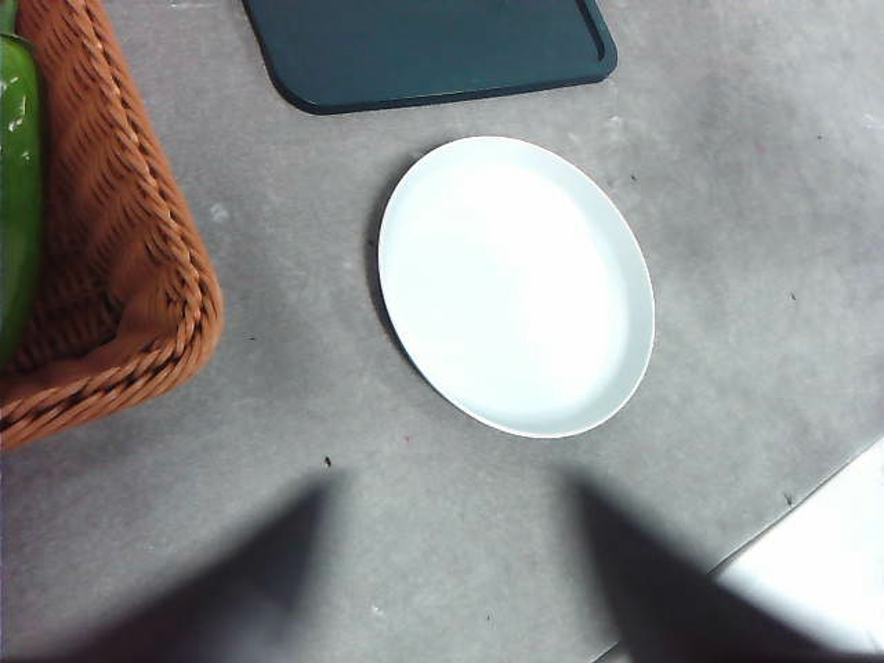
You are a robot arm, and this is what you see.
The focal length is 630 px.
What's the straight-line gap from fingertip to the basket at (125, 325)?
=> I'd put it at 20.2 cm.
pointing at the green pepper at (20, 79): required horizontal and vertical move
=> Go 17.5 cm to the left and 7.8 cm up.
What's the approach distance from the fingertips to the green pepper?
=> Close to 16.7 cm.
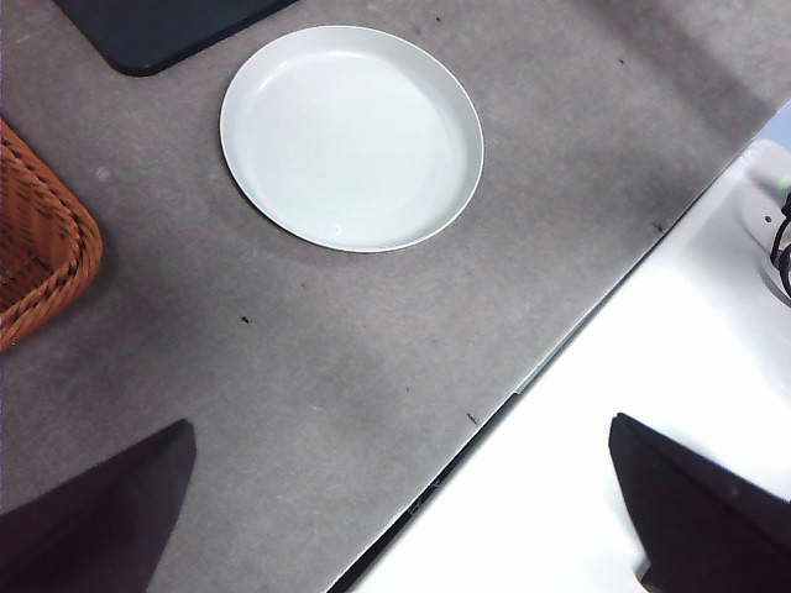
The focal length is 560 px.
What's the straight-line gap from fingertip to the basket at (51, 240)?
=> I'd put it at 27.9 cm.
